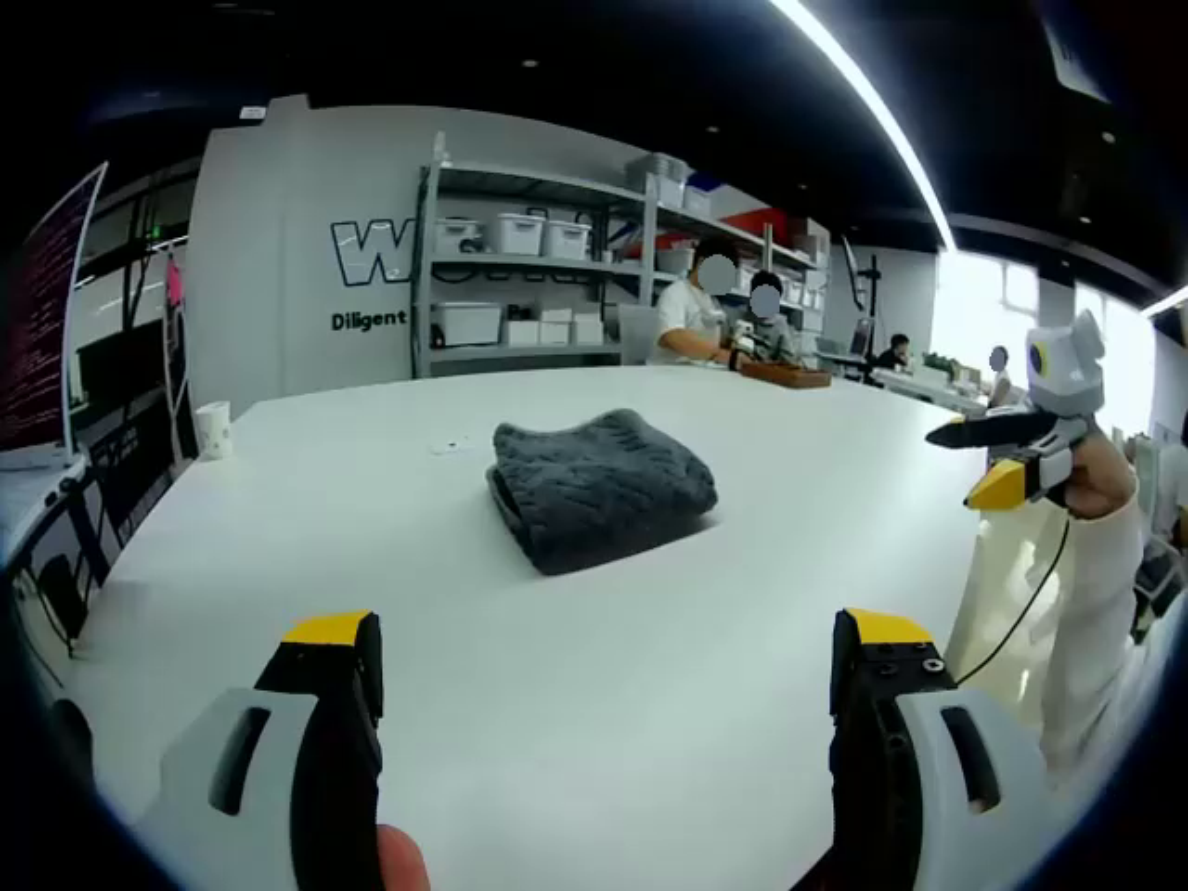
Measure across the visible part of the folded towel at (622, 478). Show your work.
Real size ≈ 20.1 cm
Endpoints: (497, 507), (702, 461)
Size in pixels = √((702 − 497)² + (507 − 461)²) = 210 px
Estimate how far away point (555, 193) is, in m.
2.377
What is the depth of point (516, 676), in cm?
19.4
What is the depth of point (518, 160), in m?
2.381
